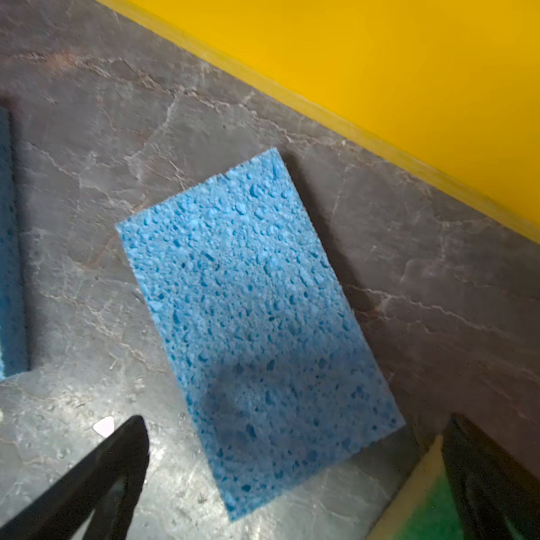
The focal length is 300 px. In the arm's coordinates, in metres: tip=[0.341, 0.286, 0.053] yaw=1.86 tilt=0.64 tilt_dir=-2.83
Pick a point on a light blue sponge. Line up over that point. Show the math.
Light blue sponge: at (288, 396)
Going straight down, the gripper lands at: (288, 410)
Error right in the image ≈ 0.000 m
Error up in the image ≈ 0.004 m
Image right, in the arm's axes = (cos(yaw), sin(yaw)) = (cos(1.86), sin(1.86)) = (-0.285, 0.958)
Image up, in the arm's axes = (-sin(yaw), cos(yaw)) = (-0.958, -0.285)
Move = error right × image right + error up × image up = 0.000 × (-0.285, 0.958) + 0.004 × (-0.958, -0.285) = (-0.004, -0.001) m
New position = tip + move = (0.341, 0.286) + (-0.004, -0.001) = (0.337, 0.285) m
Length of the move = √((-0.004)² + (-0.001)²) = 0.004 m
Lined up to begin with (within 0.02 m)? 0.004 < 0.02, so yes
